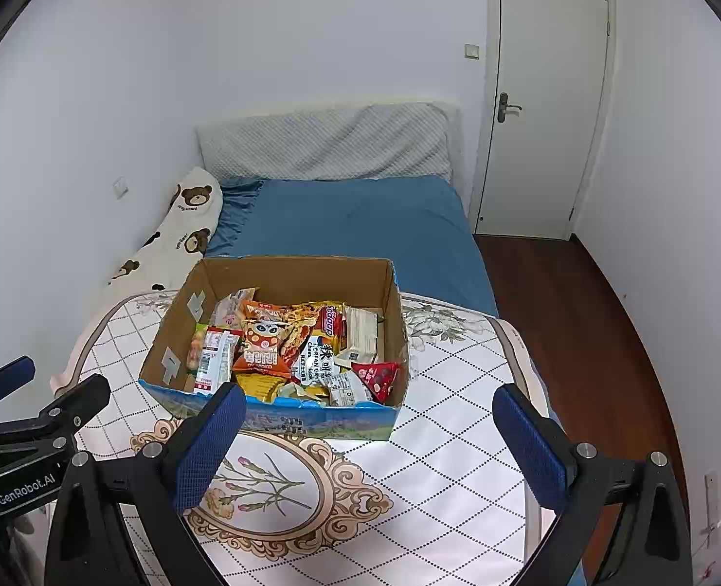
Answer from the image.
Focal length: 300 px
[request] Using depth, how far is point (303,223) from the box near (283,412)? Tell me briefly. If it isn't there, say null.
[reply] The real-world distance between point (303,223) and the box near (283,412) is approximately 1.10 m.
